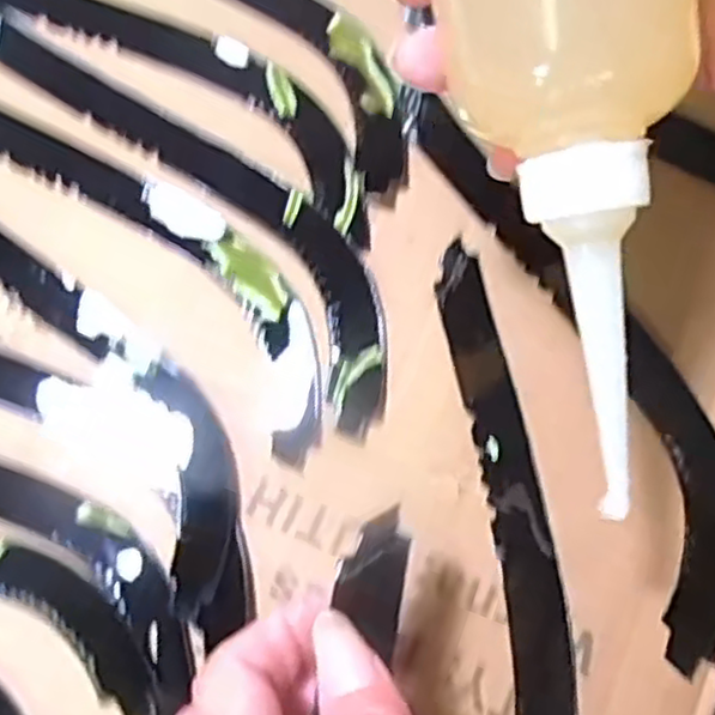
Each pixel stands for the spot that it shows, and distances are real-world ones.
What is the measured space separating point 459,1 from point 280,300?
0.13 metres

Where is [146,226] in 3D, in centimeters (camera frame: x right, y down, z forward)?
(-7.4, -4.6, 29.8)

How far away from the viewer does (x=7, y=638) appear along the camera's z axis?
26.2 centimetres

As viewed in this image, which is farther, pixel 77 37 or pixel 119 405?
pixel 77 37

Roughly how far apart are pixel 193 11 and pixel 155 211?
0.08 meters

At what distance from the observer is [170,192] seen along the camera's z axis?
0.990ft

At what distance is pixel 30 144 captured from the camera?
0.31m

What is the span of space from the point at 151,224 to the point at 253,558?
0.12 metres

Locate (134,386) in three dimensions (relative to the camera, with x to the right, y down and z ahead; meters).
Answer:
(-0.074, 0.010, 0.283)

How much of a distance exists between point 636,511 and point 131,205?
20.2 centimetres

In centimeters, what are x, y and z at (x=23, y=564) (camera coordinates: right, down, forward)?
(-10.6, 6.6, 26.9)

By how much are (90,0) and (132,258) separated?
10.8 cm

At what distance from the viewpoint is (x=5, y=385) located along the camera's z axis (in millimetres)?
286

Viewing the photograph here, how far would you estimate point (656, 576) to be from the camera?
26.3 centimetres

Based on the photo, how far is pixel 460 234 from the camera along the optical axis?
291 mm

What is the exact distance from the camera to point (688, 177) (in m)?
0.30

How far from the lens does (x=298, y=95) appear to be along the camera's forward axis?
308mm

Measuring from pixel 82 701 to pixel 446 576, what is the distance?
0.382 ft

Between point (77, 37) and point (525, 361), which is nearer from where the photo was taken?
point (525, 361)

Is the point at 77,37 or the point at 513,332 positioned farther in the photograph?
the point at 77,37

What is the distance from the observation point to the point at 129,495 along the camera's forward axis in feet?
0.89
